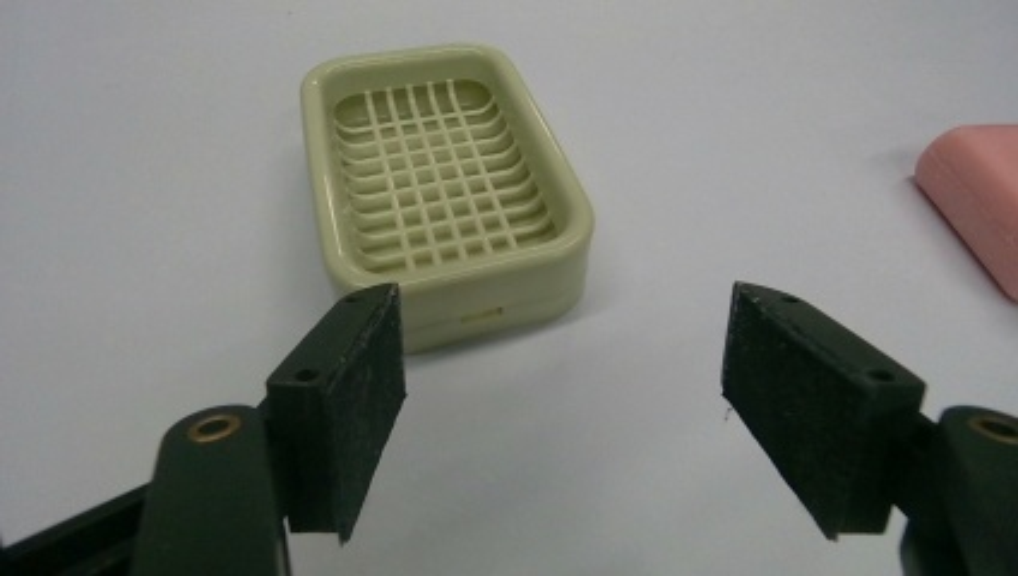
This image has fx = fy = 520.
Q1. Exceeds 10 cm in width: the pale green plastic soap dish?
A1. No.

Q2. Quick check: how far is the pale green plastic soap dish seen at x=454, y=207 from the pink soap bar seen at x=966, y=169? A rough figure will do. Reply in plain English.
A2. Going straight from the pale green plastic soap dish seen at x=454, y=207 to the pink soap bar seen at x=966, y=169 covers 20 cm.

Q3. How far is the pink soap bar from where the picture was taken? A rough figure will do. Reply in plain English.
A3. Measured from the camera, the pink soap bar is 20 cm away.

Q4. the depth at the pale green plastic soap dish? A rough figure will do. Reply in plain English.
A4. Measured from the camera, the pale green plastic soap dish is 19 cm away.

